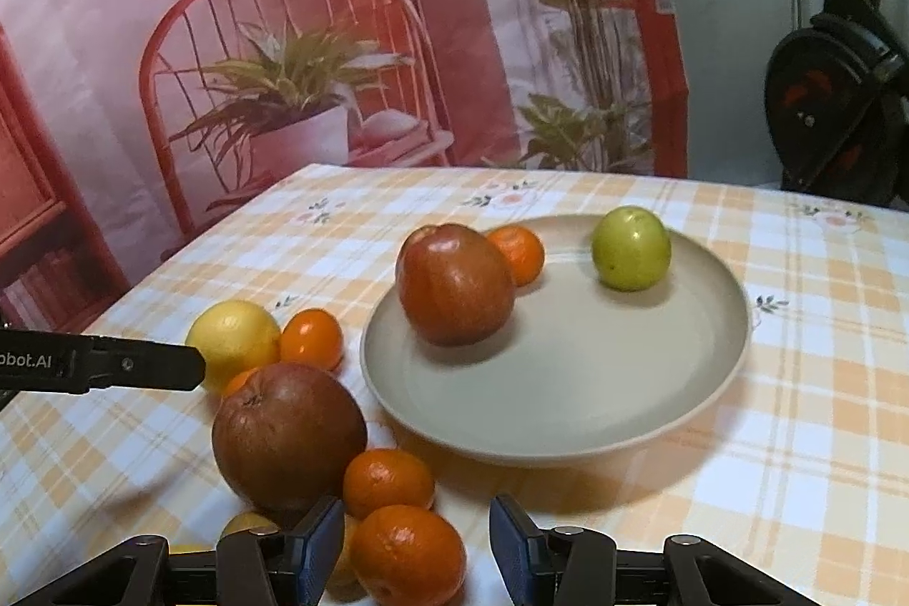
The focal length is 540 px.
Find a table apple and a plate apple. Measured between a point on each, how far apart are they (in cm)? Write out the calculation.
Table apple: pixel (288, 436), depth ≈ 20.3 cm
Plate apple: pixel (454, 286), depth ≈ 25.6 cm
Gap in the image plane ≈ 9.6 cm
Depth gap = 25.6 - 20.3 = 5.3 cm
Straight-line distance = sqrt(gap in the image plane^2 + depth gap^2) = sqrt(9.6^2 + 5.3^2) = 11.0 cm
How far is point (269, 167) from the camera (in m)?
0.693
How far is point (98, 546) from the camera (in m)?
0.249
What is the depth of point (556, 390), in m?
0.244
